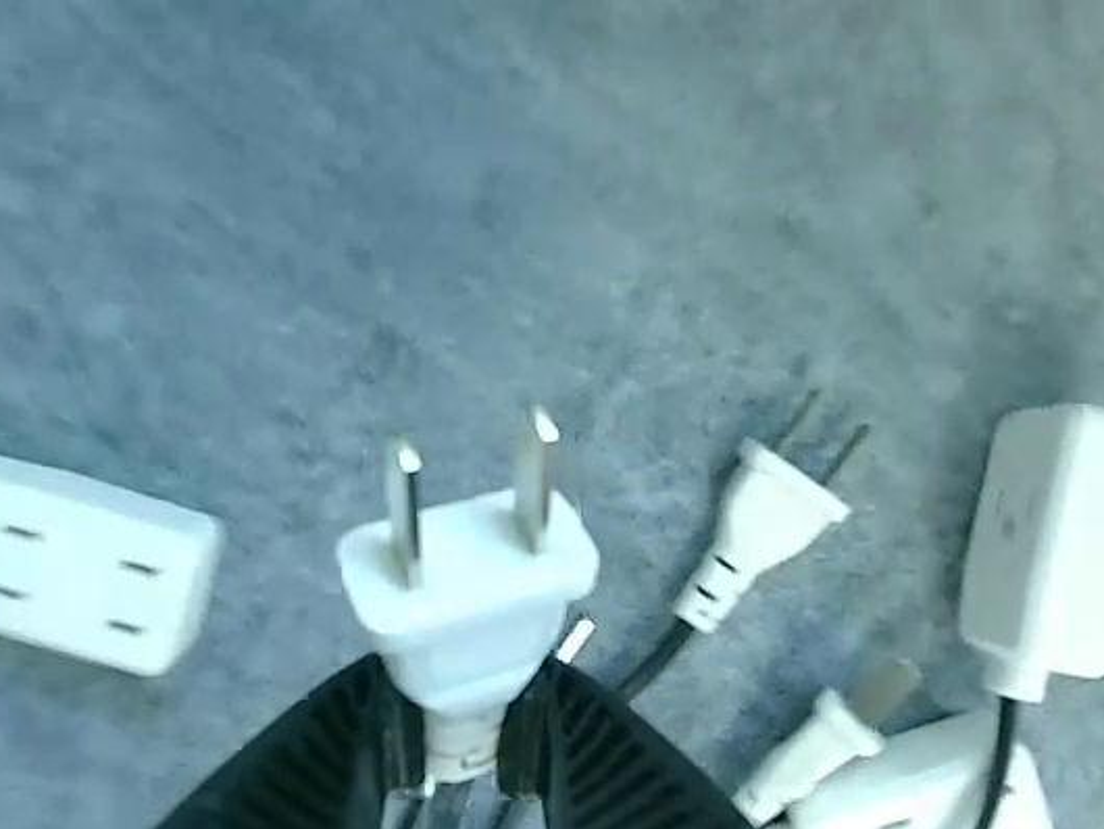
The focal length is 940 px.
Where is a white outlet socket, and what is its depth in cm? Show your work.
Pixel: (57, 563)
Edges: (23, 640), (71, 474)
Span in the image = sqrt((71 - 23)^2 + (640 - 474)^2) = 173 px
Actual span ≈ 3.1 cm
Depth = focal length * actual span / span in the image = 940 * 3.1 / 173 = 16.8 cm
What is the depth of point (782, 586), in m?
0.200
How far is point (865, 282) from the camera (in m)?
0.190
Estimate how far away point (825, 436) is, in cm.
19.5
